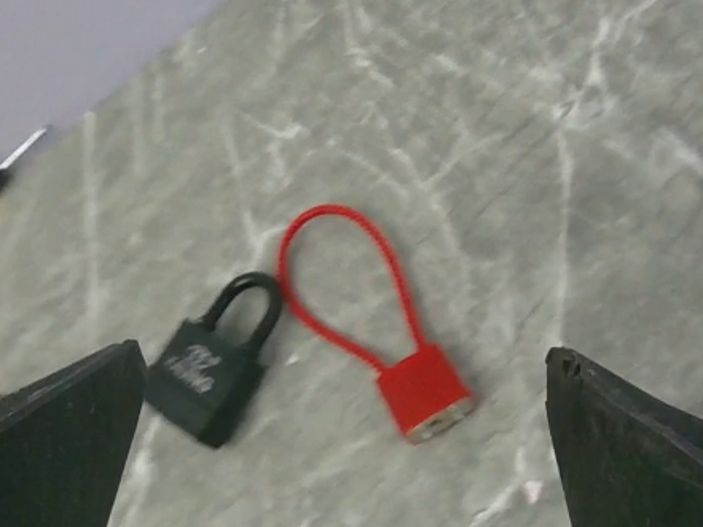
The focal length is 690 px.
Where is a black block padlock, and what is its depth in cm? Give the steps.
Pixel: (204, 376)
Endpoints: (175, 424), (275, 278)
Apparent size = sqrt((275 - 175)**2 + (424 - 278)**2) = 177 px
Physical size ~ 8.8 cm
Distance from the camera = focal length * physical size / apparent size = 690 * 8.8 / 177 = 34.3 cm
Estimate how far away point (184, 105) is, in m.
0.462
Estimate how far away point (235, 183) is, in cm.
41.6
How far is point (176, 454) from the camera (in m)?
0.361
